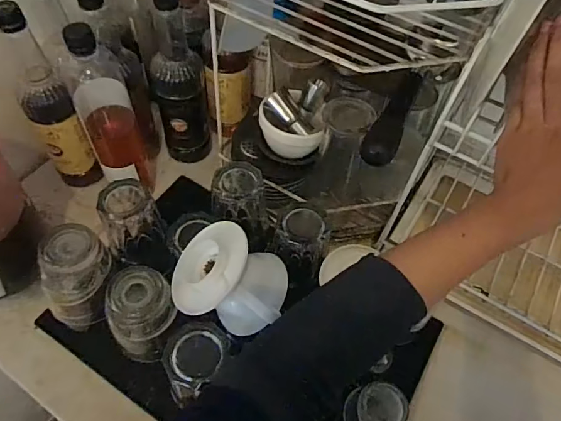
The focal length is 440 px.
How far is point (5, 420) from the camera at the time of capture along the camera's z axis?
908 millimetres

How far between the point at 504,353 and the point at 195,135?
531 millimetres

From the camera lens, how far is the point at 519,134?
360mm

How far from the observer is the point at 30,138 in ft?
2.14

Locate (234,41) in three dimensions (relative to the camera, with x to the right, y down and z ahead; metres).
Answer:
(-0.077, -0.278, 0.715)

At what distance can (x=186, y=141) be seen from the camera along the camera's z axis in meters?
0.69

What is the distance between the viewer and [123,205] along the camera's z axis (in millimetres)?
544

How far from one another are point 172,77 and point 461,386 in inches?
21.34

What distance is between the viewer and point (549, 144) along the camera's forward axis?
1.127 feet

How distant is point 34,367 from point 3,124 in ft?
1.10

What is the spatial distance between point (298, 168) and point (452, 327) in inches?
11.61

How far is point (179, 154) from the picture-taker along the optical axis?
0.70 metres

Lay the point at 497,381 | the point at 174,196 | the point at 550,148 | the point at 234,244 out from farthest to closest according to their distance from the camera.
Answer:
the point at 174,196 > the point at 497,381 > the point at 234,244 > the point at 550,148

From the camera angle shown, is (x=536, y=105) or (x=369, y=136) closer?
(x=536, y=105)

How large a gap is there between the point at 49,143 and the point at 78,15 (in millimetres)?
175

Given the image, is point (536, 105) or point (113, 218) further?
point (113, 218)

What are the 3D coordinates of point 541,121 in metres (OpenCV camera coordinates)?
(0.205, -0.070, 0.348)

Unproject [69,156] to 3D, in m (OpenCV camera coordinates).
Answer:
(-0.303, -0.078, 0.621)

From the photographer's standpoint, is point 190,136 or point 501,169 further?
point 190,136

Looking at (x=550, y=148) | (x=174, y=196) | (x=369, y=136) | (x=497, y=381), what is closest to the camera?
(x=550, y=148)

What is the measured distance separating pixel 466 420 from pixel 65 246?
0.50 m

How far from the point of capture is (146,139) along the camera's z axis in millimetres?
669

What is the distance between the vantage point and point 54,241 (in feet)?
1.46
